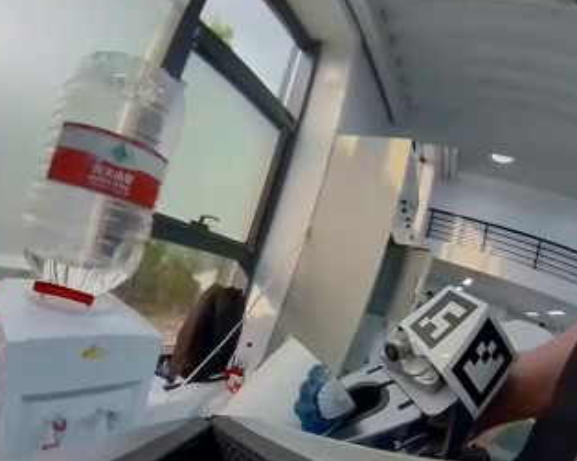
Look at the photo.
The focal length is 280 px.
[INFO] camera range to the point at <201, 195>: 1.30 m
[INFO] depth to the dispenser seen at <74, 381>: 0.32 m
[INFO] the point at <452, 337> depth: 0.20 m
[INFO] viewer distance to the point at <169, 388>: 1.00 m
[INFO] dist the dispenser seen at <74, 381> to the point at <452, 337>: 0.52 m
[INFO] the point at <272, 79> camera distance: 1.72 m
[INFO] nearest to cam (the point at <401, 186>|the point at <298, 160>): The point at <401, 186>
